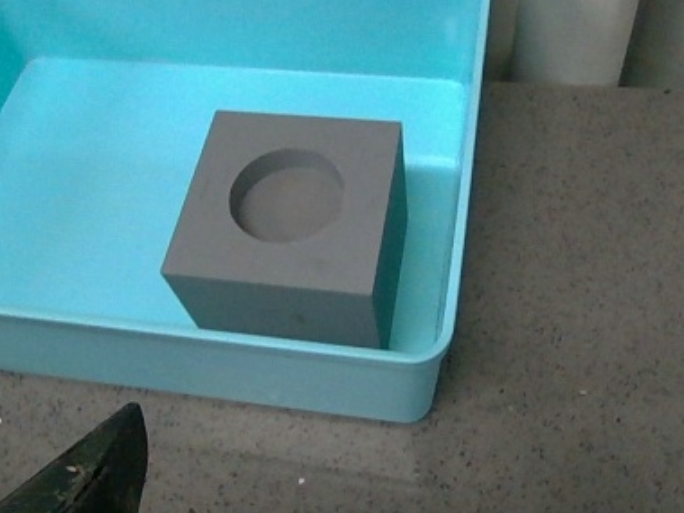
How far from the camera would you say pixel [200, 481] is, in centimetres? 33
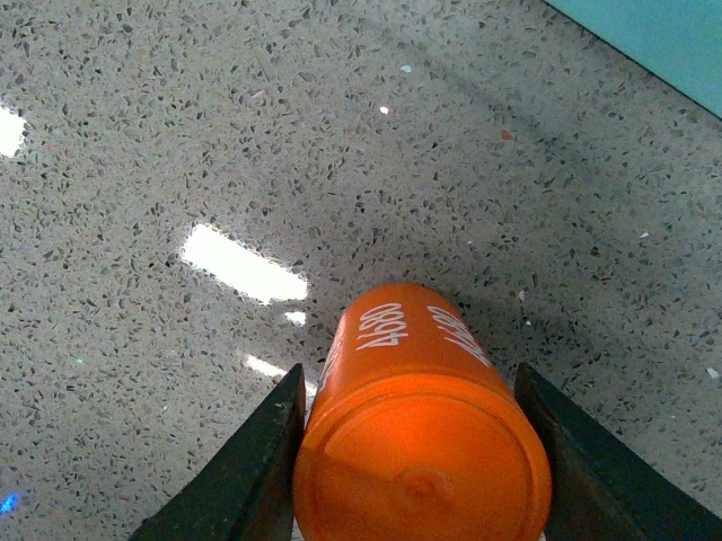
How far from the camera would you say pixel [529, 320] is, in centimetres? 15
